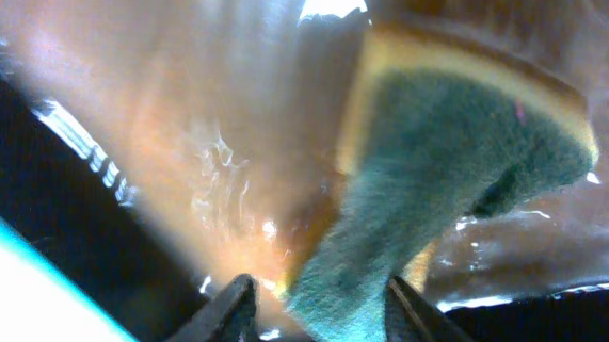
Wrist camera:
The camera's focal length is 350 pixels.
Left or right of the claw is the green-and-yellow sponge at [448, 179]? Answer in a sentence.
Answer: In the photo, the green-and-yellow sponge at [448, 179] is found to the right of the gripper.
